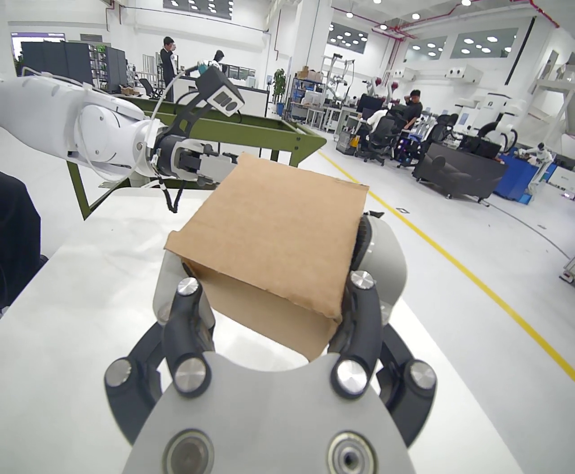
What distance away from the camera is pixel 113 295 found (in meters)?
0.31

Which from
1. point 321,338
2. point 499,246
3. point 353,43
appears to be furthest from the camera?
point 353,43

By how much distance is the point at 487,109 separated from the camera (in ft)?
8.36

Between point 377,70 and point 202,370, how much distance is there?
7.53m

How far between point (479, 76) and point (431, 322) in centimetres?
641.1

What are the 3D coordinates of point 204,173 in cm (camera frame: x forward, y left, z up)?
(24.0, 8.1, 6.0)

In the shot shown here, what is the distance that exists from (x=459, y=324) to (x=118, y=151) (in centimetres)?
163.6

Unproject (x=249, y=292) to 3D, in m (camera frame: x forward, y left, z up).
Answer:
(0.091, 0.011, -0.028)

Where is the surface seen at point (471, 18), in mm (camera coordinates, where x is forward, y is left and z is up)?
(4119, -4438, 4714)

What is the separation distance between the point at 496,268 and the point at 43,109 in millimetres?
2640

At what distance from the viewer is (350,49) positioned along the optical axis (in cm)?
542.4

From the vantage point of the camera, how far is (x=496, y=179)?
2795 mm

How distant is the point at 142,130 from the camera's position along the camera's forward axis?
0.937ft

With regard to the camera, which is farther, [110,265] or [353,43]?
[353,43]

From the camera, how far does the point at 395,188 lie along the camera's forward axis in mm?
3045

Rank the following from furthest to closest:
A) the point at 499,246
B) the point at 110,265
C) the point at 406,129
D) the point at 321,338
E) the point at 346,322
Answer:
the point at 406,129, the point at 499,246, the point at 110,265, the point at 321,338, the point at 346,322

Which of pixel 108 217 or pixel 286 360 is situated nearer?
pixel 286 360

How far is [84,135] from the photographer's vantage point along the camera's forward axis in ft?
0.93

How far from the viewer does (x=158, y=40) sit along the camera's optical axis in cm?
496.4

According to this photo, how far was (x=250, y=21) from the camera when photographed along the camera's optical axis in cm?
518.9

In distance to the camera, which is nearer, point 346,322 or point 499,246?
point 346,322

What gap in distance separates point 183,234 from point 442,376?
1.211ft

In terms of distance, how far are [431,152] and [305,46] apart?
383.2 cm
